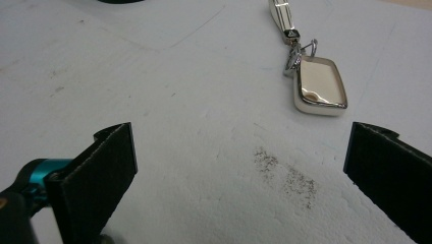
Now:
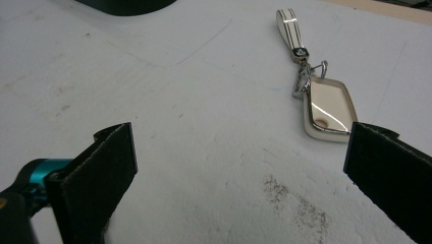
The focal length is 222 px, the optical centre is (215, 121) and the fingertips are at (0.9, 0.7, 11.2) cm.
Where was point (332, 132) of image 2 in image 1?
[321, 105]
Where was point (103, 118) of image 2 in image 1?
[96, 98]
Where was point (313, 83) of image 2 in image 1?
[303, 62]
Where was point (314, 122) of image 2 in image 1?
[303, 97]
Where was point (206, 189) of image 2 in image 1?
[197, 161]
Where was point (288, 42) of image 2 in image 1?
[279, 24]
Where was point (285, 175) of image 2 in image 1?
[275, 147]
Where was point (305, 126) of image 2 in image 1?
[295, 101]
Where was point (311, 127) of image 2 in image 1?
[300, 101]
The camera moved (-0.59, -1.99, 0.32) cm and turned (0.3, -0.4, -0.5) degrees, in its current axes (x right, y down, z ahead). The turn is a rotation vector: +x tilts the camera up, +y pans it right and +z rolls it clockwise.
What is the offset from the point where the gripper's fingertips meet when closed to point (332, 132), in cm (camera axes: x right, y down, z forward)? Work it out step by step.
Same point in image 1: (321, 105)
Lens distortion: small
Corrected for the turn = (321, 105) rotated by (-0.3, 0.4, 0.5) degrees = (323, 107)
Shift in y = 107 - 132 = -25 px
Pixels from centre = 107 - 121 = -14 px
Depth = (focal length × move down - pixels from centre × move ahead) / shift = (222 × (-1.99) - (-14) × 0.32) / (-25) = (-441.78 - (-4.48)) / (-25) = -437.3 / (-25) = 17.5 cm
Right of the camera = (x - centre x) × depth / focal length = (332 - 215) × 17.5 / 222 = 9.2 cm
Down from the camera = (y - centre y) × depth / focal length = (132 - 121) × 17.5 / 222 = 0.9 cm
Offset = (right, down, depth) - fingertips = (9.2, 0.9, 17.5) - (0.9, 0.7, 11.2) = (8.3, 0.2, 6.3) cm
Would closing now pinch that exact spot? no
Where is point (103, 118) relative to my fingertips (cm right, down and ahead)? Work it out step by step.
Same point in image 1: (96, 98)
Lens distortion: small
Corrected for the turn = (96, 98) rotated by (-0.3, 0.4, 0.5) degrees = (98, 98)
Shift in y = 98 - 118 = -20 px
Pixels from centre = 98 - 121 = -23 px
Depth = (focal length × move down - pixels from centre × move ahead) / shift = (222 × (-1.99) - (-23) × 0.32) / (-20) = (-441.78 - (-7.36)) / (-20) = -434.42 / (-20) = 21.7 cm
Right of the camera = (x - centre x) × depth / focal length = (103 - 215) × 21.7 / 222 = -10.9 cm
Down from the camera = (y - centre y) × depth / focal length = (118 - 121) × 21.7 / 222 = -0.3 cm
Offset = (right, down, depth) - fingertips = (-10.9, -0.3, 21.7) - (0.9, 0.7, 11.2) = (-11.8, -1.0, 10.5) cm
Would closing now pinch that exact spot? no
